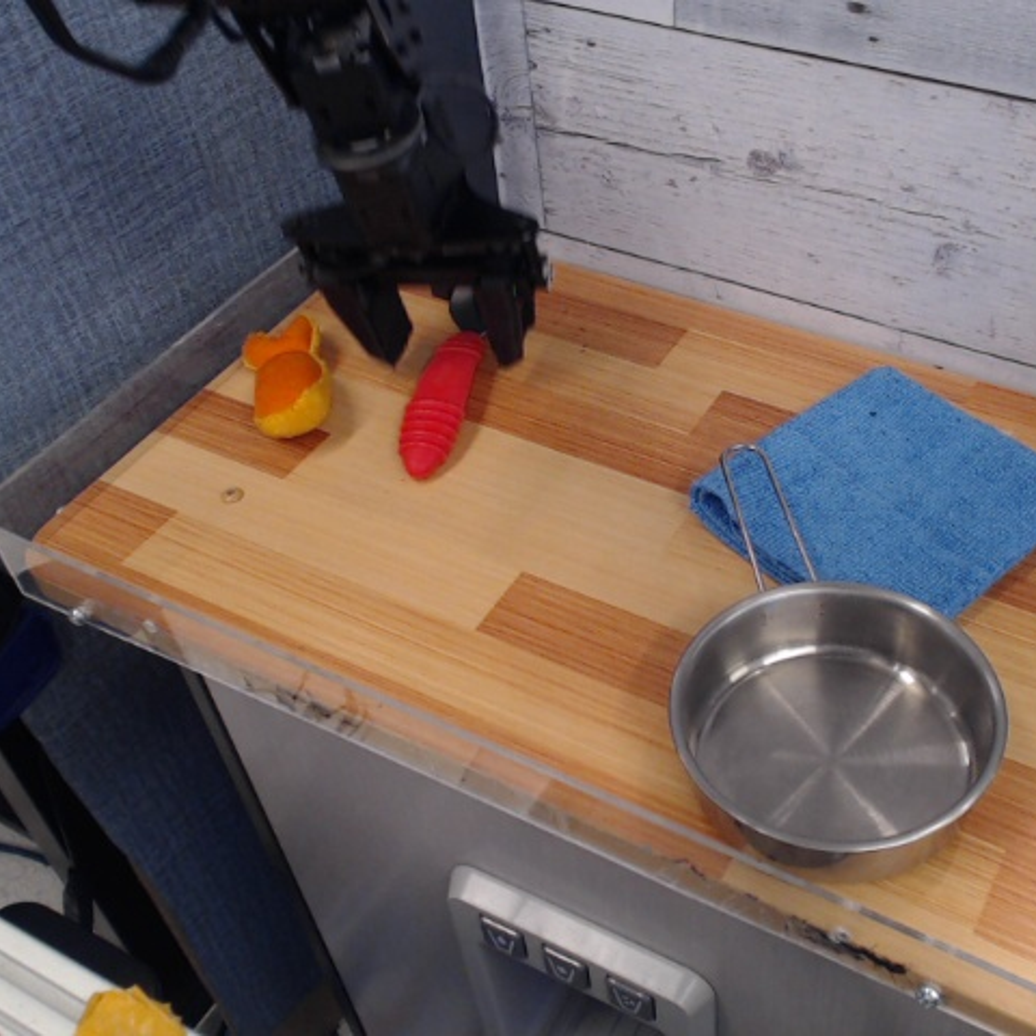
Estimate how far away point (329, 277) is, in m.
0.507
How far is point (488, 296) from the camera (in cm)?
49.7
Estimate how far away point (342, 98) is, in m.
0.435
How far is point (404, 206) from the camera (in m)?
0.470
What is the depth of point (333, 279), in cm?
50.7
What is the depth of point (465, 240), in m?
0.485
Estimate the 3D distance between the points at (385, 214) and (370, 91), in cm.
5.2
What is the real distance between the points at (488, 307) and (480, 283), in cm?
1.2
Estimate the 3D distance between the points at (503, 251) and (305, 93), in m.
0.093
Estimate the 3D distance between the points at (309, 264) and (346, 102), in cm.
9.6
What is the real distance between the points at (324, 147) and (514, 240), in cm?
7.3
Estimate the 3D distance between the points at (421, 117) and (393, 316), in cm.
10.8
